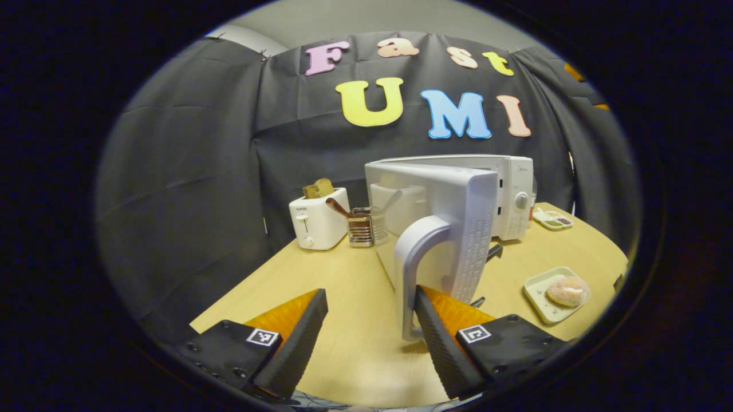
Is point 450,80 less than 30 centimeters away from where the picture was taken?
No.
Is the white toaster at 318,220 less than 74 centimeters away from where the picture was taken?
Yes.
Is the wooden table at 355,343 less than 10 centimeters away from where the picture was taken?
No.
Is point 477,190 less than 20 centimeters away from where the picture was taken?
Yes.
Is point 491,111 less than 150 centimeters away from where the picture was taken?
Yes.
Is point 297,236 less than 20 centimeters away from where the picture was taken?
No.
